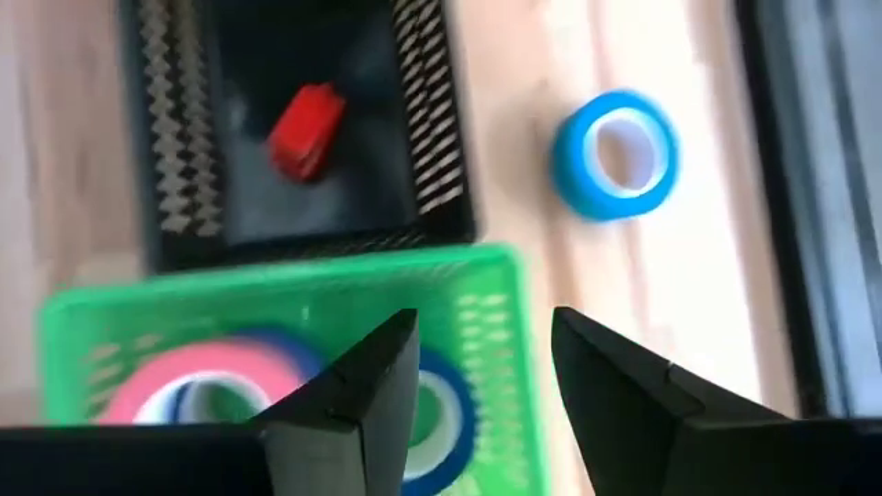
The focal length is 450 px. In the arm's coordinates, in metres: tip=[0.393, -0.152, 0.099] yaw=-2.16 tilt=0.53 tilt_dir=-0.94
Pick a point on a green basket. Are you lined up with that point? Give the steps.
Green basket: pixel (112, 325)
Going straight down, the gripper lands at: (428, 318)
Error right in the picture ≈ -0.113 m
Error up in the picture ≈ -0.001 m
Picture right, in the arm's axes = (cos(yaw), sin(yaw)) = (cos(-2.16), sin(-2.16)) = (-0.556, -0.831)
Picture up, in the arm's axes = (-sin(yaw), cos(yaw)) = (0.831, -0.556)
Move = error right × picture right + error up × picture up = -0.113 × (-0.556, -0.831) + (-0.001) × (0.831, -0.556) = (0.062, 0.094) m
New position = tip + move = (0.393, -0.152) + (0.062, 0.094) = (0.455, -0.058) m
Distance to move = √(0.062² + 0.094²) = 0.113 m
Lined up (within 0.02 m)? 0.113 ≥ 0.02, so no
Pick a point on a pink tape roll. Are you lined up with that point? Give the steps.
Pink tape roll: pixel (245, 367)
Going straight down, the gripper lands at: (428, 318)
Error right in the picture ≈ -0.068 m
Error up in the picture ≈ -0.014 m
Picture right, in the arm's axes = (cos(yaw), sin(yaw)) = (cos(-2.16), sin(-2.16)) = (-0.556, -0.831)
Picture up, in the arm's axes = (-sin(yaw), cos(yaw)) = (0.831, -0.556)
Move = error right × picture right + error up × picture up = -0.068 × (-0.556, -0.831) + (-0.014) × (0.831, -0.556) = (0.026, 0.064) m
New position = tip + move = (0.393, -0.152) + (0.026, 0.064) = (0.419, -0.088) m
Distance to move = √(0.026² + 0.064²) = 0.069 m
Lined up (within 0.02 m)? 0.069 ≥ 0.02, so no
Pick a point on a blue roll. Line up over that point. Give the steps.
Blue roll: pixel (620, 112)
Going straight down, the gripper lands at: (428, 318)
Error right in the picture ≈ 0.090 m
Error up in the picture ≈ 0.100 m
Picture right, in the arm's axes = (cos(yaw), sin(yaw)) = (cos(-2.16), sin(-2.16)) = (-0.556, -0.831)
Picture up, in the arm's axes = (-sin(yaw), cos(yaw)) = (0.831, -0.556)
Move = error right × picture right + error up × picture up = 0.090 × (-0.556, -0.831) + 0.100 × (0.831, -0.556) = (0.033, -0.130) m
New position = tip + move = (0.393, -0.152) + (0.033, -0.130) = (0.426, -0.282) m
Distance to move = √(0.033² + (-0.130)²) = 0.134 m
Lined up to begin with (within 0.02 m)? 0.134 ≥ 0.02, so no
